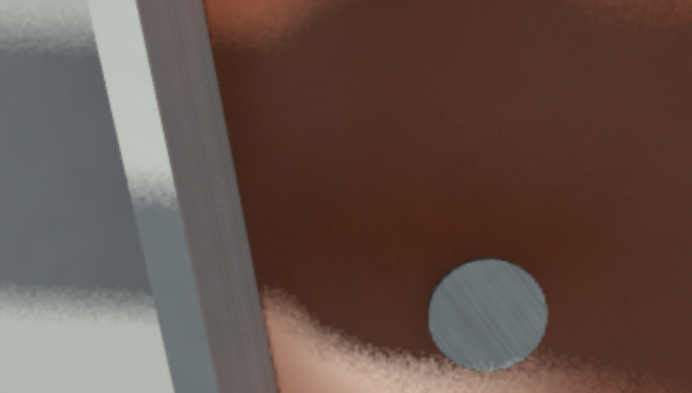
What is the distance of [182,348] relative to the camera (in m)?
0.146

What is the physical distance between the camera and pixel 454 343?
0.602ft

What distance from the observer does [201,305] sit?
0.145m

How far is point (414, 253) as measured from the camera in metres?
0.182

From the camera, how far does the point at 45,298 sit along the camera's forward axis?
18.5cm

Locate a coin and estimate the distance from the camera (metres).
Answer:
(486, 314), 0.182 metres

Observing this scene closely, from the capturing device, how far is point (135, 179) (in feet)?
0.460

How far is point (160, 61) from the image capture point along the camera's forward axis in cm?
14.2

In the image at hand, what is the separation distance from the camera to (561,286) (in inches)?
7.18
